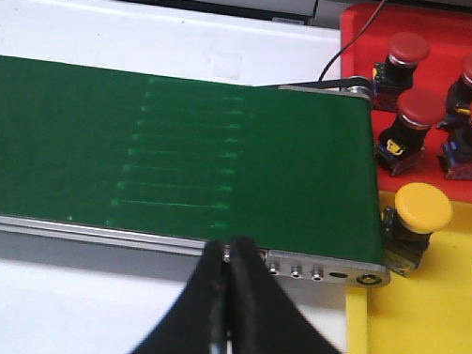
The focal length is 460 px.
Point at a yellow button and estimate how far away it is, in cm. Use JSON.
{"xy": [422, 206], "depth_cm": 31.5}
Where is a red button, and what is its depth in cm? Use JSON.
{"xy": [408, 47], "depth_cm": 41.8}
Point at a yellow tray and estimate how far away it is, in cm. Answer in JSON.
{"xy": [424, 329], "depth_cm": 34.0}
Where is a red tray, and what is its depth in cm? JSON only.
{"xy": [453, 35], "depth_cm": 53.1}
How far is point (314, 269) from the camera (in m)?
0.301
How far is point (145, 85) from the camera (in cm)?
38.5
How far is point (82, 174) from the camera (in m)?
0.330
